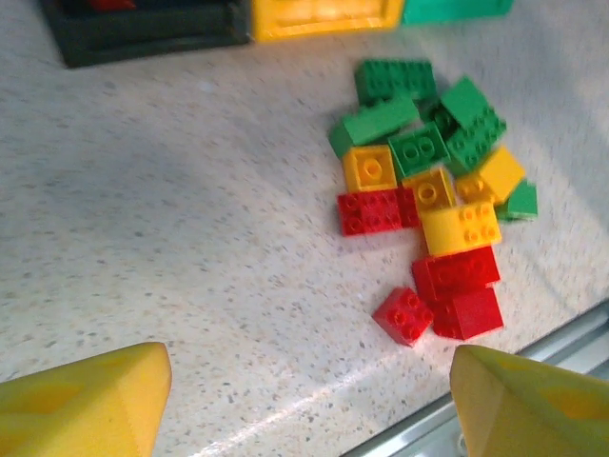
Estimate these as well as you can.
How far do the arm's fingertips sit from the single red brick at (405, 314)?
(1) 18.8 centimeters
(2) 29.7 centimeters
(1)
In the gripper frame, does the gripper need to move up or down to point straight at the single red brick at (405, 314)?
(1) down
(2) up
(1)
